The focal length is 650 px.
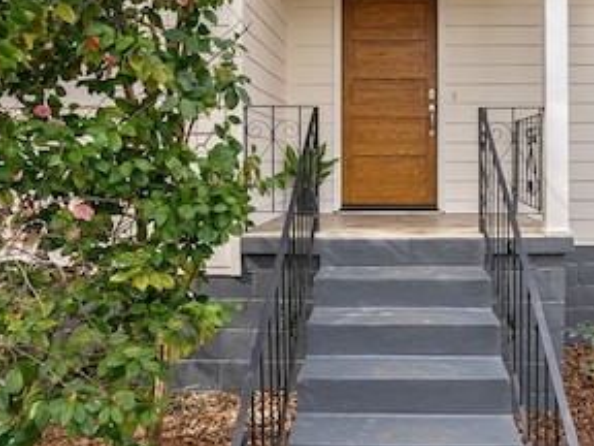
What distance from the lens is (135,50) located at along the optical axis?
8.35 feet

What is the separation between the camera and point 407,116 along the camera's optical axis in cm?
569

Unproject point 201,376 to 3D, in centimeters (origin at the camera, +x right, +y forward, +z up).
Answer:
(-58, 440, -96)

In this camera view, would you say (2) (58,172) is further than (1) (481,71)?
No

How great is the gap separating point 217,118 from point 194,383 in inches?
66.5

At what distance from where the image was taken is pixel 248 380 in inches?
105

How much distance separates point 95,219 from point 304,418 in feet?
4.44

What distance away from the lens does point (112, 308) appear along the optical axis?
2.86 m

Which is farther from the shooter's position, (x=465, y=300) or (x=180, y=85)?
(x=465, y=300)

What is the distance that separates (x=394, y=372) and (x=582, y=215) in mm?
2801

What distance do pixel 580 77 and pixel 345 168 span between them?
7.10 ft

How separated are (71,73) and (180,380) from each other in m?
2.28

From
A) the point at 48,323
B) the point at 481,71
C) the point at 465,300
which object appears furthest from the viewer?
the point at 481,71

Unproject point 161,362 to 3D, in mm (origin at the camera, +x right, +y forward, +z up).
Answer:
(-526, 2817, -553)

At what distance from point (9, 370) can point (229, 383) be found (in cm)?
190

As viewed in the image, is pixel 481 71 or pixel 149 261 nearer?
pixel 149 261

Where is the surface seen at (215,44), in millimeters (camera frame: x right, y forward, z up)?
(-330, 2750, 749)

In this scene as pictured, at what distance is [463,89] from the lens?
5535 mm

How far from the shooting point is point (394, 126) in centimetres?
571

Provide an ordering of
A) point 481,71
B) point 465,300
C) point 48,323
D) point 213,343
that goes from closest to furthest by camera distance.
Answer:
point 48,323 → point 465,300 → point 213,343 → point 481,71

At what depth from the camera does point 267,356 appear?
138 inches

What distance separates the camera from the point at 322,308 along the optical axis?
3733 mm

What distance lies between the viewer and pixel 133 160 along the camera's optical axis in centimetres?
270
